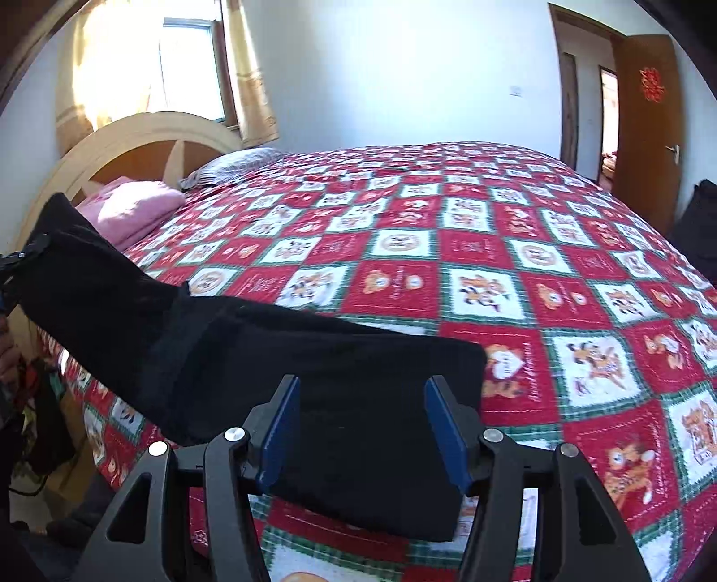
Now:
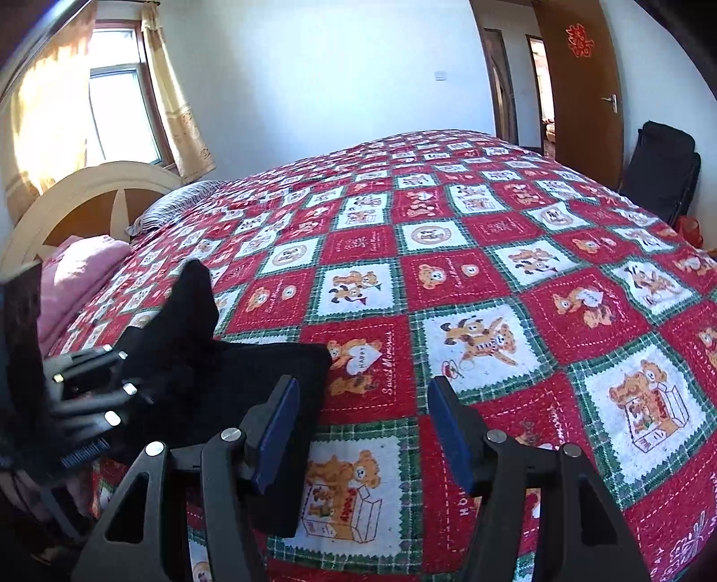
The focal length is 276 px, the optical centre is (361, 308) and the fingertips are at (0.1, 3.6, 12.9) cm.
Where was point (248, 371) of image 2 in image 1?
[424, 363]
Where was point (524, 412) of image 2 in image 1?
[632, 426]
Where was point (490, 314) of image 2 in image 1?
[603, 343]
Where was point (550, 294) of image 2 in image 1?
[643, 335]
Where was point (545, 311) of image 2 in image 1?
[640, 348]
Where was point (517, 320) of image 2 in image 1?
[623, 352]
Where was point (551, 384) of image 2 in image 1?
[650, 407]
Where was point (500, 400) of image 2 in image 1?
[618, 415]
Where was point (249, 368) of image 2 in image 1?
[425, 360]
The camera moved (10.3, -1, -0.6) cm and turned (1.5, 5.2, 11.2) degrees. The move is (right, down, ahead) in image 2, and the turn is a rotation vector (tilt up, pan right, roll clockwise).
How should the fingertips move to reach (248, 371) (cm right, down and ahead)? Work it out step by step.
Same point in image 1: (424, 363)
Lens distortion: small
Without the rotation = (424, 363) rotated by (-1.5, -5.2, -11.2) degrees = (408, 359)
Shift in x = 408 − 248 = 160 px
Pixels from centre = 408 − 361 = 47 px
Depth = (focal length × move right − pixels from centre × move ahead) ÷ shift = (276 × 10.3 − 47 × (-0.6)) ÷ 160 = (2842.8 − (-28.2)) ÷ 160 = 2871 ÷ 160 = 17.9 cm
Right of the camera ≈ -7.9 cm
Down from the camera ≈ 4.4 cm
From the fingertips = (right, down, depth) − fingertips = (-7.9, 4.4, 17.9) − (0.1, 3.6, 12.9) = (-8.0, 0.8, 5.0) cm
If I closed now, would that point be between the fingertips? no
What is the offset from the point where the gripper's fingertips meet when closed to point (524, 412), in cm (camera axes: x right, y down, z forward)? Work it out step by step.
Same point in image 1: (632, 426)
Lens distortion: too large to triangulate
Estimated depth ≈ 12.9 cm
Right of the camera ≈ 9.3 cm
Down from the camera ≈ 5.9 cm
From the fingertips = (right, down, depth) − fingertips = (9.3, 5.9, 12.9) − (0.1, 3.6, 12.9) = (9.2, 2.3, 0.0) cm
If I closed now, would that point be between the fingertips? no
